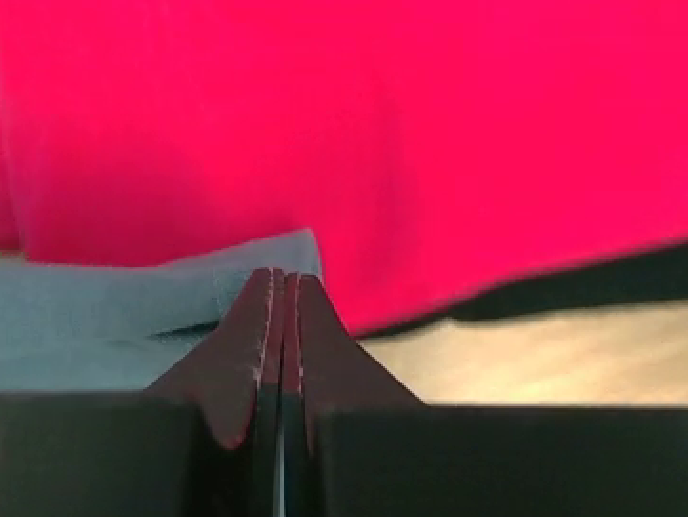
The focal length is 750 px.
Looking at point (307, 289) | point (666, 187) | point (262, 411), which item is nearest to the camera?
point (262, 411)

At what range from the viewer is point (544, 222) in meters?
0.211

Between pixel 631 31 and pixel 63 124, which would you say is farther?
pixel 63 124

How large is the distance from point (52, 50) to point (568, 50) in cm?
16.4

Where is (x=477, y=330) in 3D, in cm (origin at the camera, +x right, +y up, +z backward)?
(5.2, -2.8, -30.2)

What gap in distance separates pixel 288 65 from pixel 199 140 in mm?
37

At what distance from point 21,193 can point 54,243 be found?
0.067 ft

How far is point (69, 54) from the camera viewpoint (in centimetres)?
23.9

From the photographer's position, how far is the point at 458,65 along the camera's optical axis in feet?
0.731

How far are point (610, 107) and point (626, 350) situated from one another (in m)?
0.127

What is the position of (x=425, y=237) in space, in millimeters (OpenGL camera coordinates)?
(23, 6, -217)

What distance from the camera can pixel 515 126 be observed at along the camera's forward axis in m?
0.217

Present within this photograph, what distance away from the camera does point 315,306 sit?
123mm

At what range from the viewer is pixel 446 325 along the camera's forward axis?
0.987 feet

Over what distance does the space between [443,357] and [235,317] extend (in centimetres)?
19.3

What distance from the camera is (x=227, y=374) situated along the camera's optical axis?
0.304 feet

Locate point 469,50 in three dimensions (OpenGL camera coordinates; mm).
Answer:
(38, 63, -223)

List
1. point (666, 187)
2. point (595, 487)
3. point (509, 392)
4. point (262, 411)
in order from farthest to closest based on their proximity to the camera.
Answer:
point (509, 392)
point (666, 187)
point (262, 411)
point (595, 487)

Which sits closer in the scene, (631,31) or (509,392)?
(631,31)

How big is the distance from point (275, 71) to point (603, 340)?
170mm

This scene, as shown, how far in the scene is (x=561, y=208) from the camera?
0.211 meters

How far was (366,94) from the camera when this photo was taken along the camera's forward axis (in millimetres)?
227

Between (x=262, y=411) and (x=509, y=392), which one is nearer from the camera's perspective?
(x=262, y=411)
